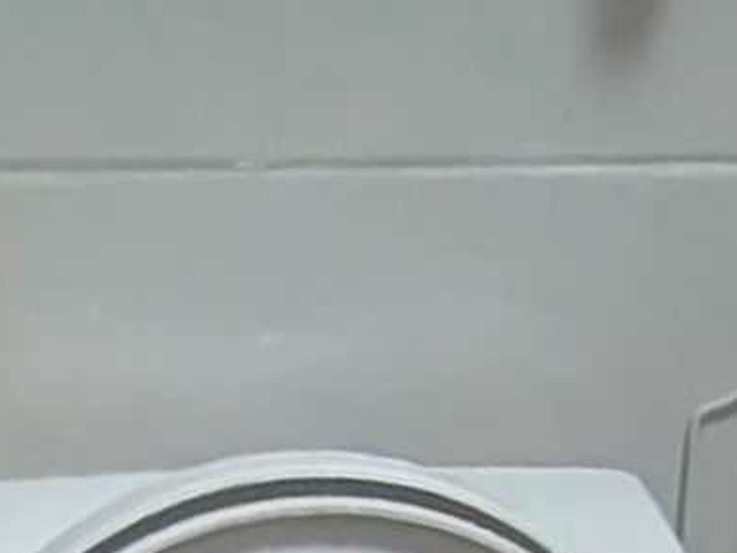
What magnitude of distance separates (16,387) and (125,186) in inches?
4.61

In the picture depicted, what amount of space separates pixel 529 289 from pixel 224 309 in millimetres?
168

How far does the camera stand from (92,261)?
0.73 metres

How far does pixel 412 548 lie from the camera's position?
0.58 m

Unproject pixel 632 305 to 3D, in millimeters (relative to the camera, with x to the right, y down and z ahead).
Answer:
(148, 16, 839)

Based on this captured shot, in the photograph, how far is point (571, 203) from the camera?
781 mm

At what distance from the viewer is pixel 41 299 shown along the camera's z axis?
72.6 centimetres

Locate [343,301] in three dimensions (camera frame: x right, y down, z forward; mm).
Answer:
(-13, 14, 810)

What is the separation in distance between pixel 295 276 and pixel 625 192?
17.8 centimetres

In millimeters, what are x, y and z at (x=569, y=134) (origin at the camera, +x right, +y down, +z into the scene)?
(120, -84, 904)

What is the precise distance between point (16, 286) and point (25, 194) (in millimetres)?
47

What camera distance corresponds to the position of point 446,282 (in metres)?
0.81

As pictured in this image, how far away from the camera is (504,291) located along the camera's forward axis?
820mm

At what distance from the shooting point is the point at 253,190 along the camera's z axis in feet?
2.42

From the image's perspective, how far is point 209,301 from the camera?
77.8 centimetres

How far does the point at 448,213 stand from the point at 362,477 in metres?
0.23

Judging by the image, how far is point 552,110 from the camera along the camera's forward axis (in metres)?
0.88

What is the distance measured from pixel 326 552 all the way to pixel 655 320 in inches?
13.08
